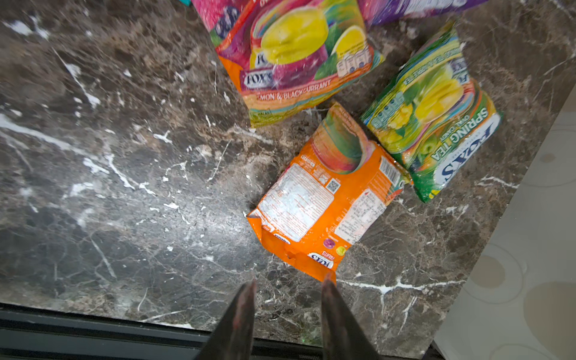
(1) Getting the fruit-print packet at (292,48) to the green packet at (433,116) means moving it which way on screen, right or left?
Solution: right
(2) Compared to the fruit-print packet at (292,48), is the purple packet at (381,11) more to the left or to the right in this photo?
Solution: right
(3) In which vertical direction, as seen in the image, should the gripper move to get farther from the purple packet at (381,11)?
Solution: down
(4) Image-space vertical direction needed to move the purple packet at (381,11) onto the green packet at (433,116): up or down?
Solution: down
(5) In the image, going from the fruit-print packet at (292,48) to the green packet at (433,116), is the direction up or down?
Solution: down
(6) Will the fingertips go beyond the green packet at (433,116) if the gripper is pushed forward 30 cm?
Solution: yes
